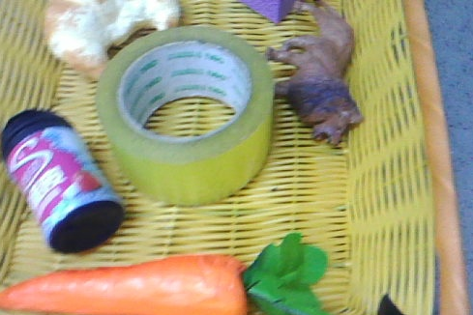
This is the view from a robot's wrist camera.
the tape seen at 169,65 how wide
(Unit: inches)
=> 4.1
